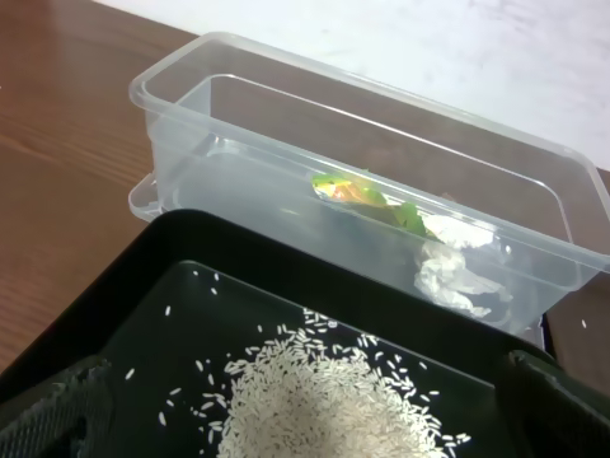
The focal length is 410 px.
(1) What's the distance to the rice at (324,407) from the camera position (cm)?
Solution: 23.6cm or so.
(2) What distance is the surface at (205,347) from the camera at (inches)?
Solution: Estimated at 9.7in.
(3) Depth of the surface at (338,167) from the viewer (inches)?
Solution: It's roughly 9.4in from the lens.
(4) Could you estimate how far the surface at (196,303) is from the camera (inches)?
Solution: About 10.5in from the camera.
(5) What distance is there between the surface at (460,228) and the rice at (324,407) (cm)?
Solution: Approximately 13.0cm.
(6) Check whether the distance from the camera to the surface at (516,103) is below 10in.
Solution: No.
